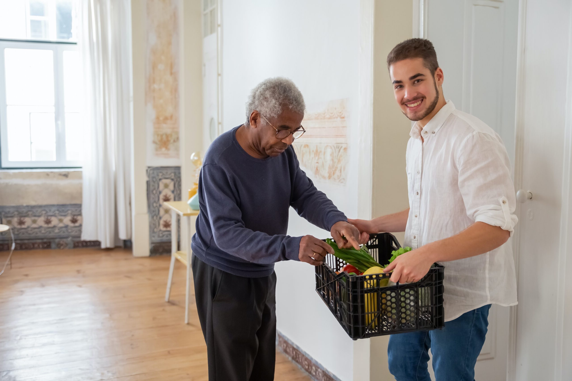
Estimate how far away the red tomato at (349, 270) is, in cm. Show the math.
Endpoints: (341, 269), (361, 273)
Physical size ≈ 6.8 cm
Size in the image = √((361 − 341)² + (273 − 269)²) = 20 px
Focal length ≈ 490 px
Depth = focal length × physical size / size in the image = 490 × 6.8 / 20 = 166.6 cm
